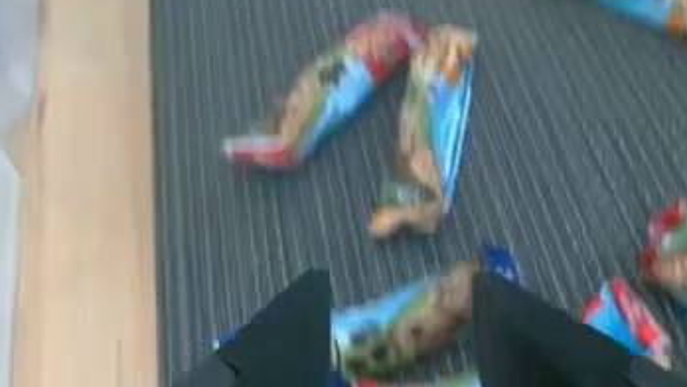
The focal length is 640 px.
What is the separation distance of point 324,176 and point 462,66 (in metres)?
0.10

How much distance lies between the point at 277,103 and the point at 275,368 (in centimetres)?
29.2

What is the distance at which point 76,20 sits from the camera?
1.346 feet

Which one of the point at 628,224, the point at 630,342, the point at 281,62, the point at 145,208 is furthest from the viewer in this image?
the point at 281,62

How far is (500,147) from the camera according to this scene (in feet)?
1.09

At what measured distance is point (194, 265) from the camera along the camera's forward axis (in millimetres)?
311

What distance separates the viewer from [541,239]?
0.995 ft

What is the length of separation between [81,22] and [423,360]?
0.30 metres

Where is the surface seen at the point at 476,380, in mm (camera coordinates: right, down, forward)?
(53, 74, 252)

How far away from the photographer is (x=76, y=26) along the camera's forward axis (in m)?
0.41

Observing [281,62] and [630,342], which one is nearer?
[630,342]

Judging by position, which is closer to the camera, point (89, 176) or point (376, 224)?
point (376, 224)

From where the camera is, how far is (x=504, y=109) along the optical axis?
345mm

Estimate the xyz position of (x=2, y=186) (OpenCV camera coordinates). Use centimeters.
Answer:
(-18.2, -0.4, 34.2)

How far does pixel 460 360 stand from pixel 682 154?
157 millimetres

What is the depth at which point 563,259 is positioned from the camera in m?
0.30

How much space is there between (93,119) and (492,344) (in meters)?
0.32

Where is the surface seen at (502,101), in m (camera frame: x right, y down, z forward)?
(0.086, -0.049, 0.348)

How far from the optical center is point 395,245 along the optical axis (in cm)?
30.8

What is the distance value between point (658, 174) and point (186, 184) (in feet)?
0.78

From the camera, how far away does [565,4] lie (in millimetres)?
381

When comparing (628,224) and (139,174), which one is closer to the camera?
(628,224)

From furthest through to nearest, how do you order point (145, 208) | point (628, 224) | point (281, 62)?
point (281, 62), point (145, 208), point (628, 224)
